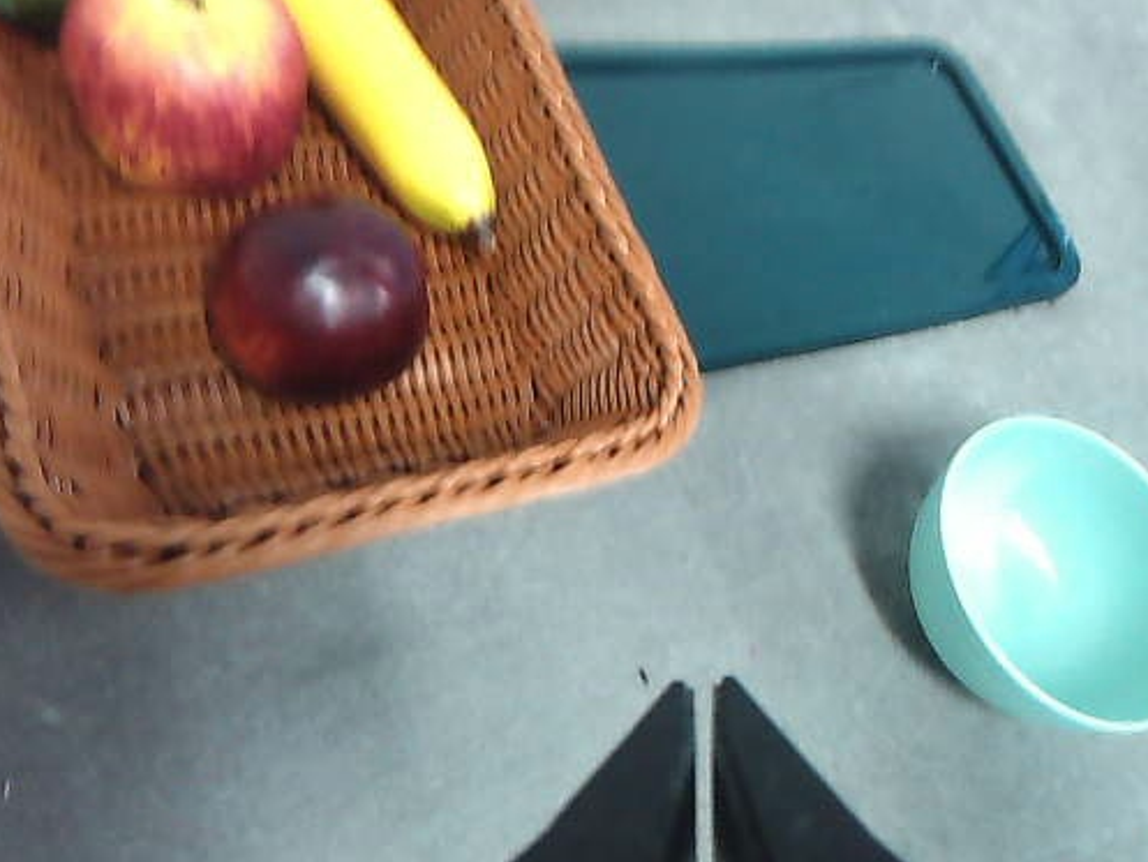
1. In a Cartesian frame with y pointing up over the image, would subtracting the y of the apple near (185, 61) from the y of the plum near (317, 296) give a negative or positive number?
Negative
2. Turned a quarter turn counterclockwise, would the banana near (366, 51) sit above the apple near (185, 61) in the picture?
Yes
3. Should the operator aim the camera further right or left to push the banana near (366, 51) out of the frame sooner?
Right
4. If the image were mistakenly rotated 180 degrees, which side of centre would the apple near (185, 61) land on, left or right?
Right
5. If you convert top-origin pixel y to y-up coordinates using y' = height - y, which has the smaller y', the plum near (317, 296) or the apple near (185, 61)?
The plum
